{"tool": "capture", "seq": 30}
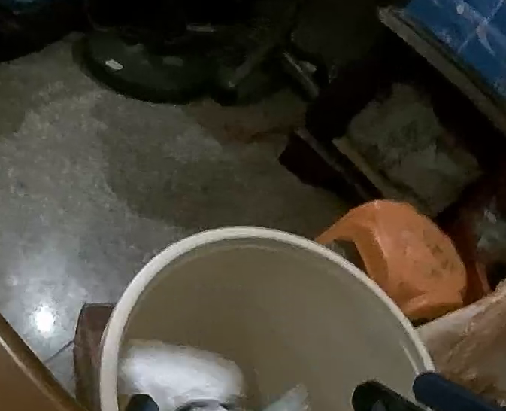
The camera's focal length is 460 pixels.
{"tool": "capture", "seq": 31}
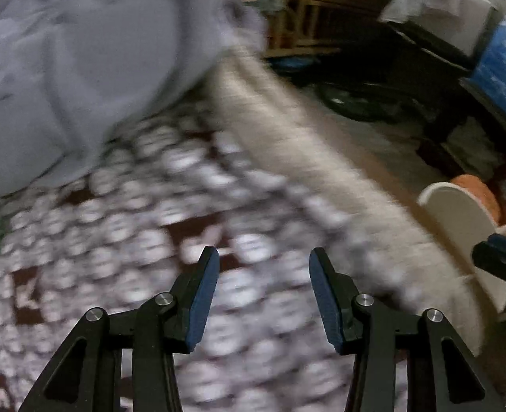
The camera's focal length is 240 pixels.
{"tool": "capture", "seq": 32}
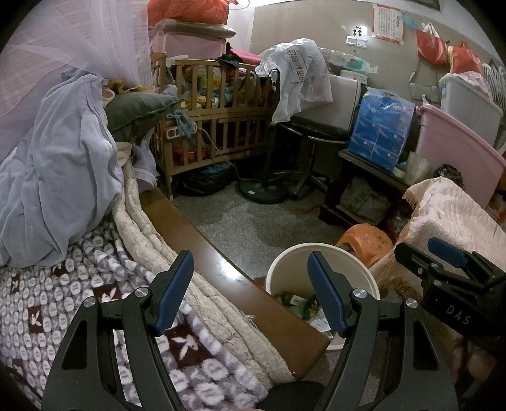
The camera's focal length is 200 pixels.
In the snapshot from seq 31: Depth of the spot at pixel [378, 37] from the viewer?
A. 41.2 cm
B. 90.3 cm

B. 90.3 cm

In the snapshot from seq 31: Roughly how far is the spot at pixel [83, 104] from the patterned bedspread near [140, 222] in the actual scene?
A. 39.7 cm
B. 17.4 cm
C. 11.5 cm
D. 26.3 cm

C. 11.5 cm

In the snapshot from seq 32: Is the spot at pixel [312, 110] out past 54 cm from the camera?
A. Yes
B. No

A. Yes

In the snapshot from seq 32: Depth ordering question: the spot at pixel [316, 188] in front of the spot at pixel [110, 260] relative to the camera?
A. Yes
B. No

B. No

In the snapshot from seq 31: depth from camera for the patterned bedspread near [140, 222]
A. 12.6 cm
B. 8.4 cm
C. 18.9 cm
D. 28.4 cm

C. 18.9 cm

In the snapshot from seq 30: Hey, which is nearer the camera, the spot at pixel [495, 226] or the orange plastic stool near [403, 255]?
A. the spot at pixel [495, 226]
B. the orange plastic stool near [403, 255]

B. the orange plastic stool near [403, 255]

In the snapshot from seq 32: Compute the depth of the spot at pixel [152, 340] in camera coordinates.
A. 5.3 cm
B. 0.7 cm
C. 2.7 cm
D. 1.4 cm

A. 5.3 cm

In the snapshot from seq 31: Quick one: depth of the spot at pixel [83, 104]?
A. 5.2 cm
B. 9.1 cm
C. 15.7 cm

C. 15.7 cm

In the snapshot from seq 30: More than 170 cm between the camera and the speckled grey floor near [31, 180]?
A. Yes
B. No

B. No

